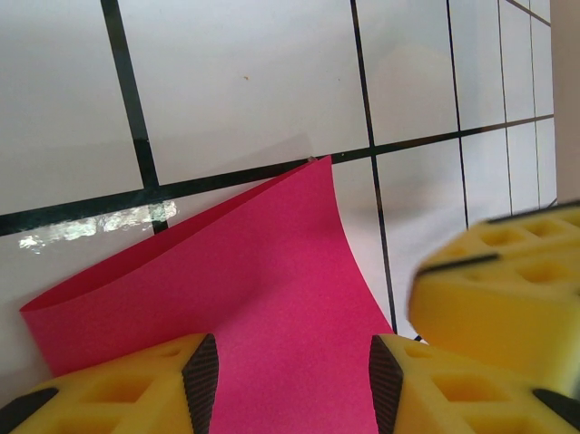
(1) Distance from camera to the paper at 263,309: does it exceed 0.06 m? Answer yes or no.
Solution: yes
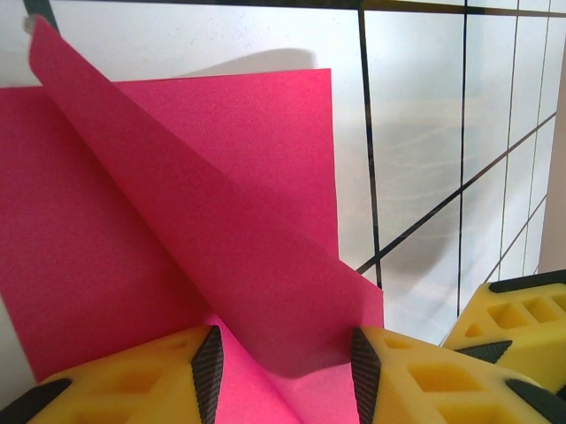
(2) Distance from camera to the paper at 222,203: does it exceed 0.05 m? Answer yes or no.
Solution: yes
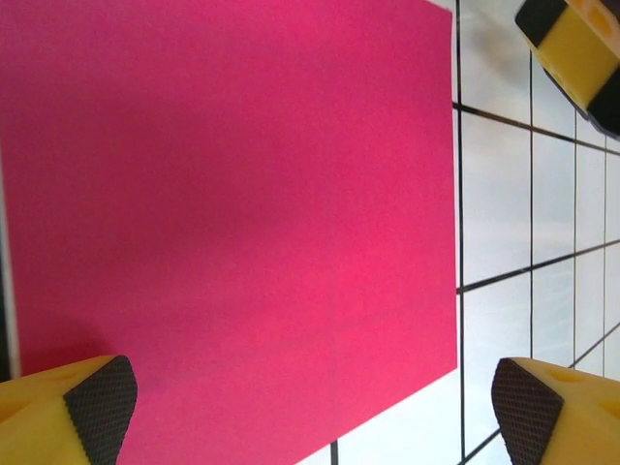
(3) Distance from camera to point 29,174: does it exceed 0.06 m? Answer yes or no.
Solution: yes
